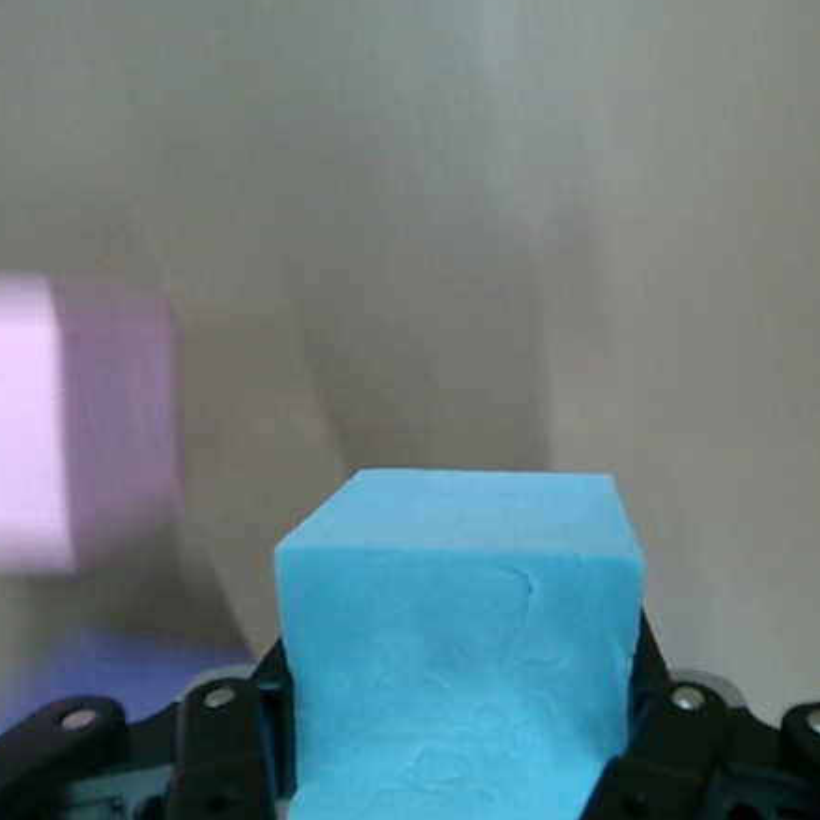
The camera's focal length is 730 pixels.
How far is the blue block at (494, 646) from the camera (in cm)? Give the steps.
Real size ≈ 5.9 cm
Edge pixels: (286, 646), (634, 646)
Size in the image = 634 − 286 = 348 px
Distance = focal length × real size / size in the image = 730 × 5.9 / 348 = 12.4 cm
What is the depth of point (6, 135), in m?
0.227
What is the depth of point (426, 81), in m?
0.225
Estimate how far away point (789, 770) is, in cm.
10.4
